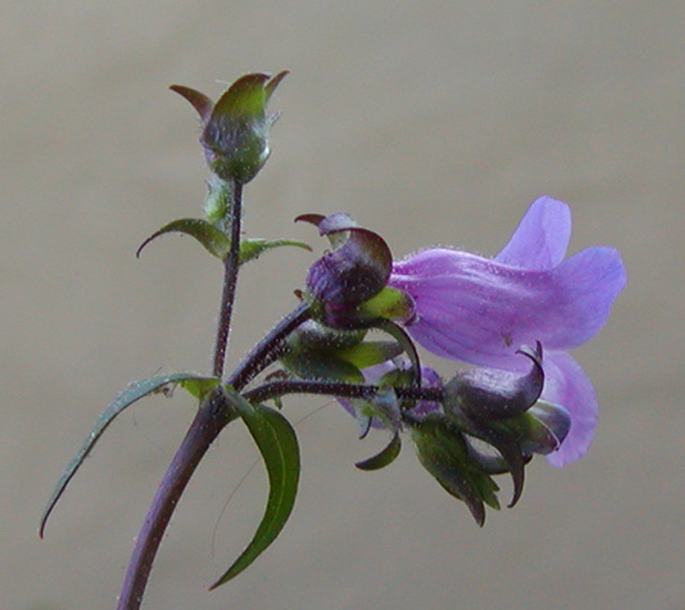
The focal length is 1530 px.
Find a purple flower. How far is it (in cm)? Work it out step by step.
Pixel: (520, 308)
Opposite edges: (419, 253), (594, 390)
Apparent size = √((594 - 419)² + (390 - 253)²) = 222 px
True size ≈ 2.0 cm
Distance from the camera = focal length · true size / apparent size = 1530 · 2.0 / 222 = 13.8 cm
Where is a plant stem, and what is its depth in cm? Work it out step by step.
Pixel: (338, 390)
Opposite edges: (246, 392), (444, 393)
Apparent size = √((444 - 246)² + (393 - 392)²) = 198 px
True size ≈ 1.8 cm
Distance from the camera = focal length · true size / apparent size = 1530 · 1.8 / 198 = 13.9 cm
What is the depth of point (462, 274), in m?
0.141
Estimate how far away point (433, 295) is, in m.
0.140
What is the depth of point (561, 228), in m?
0.145
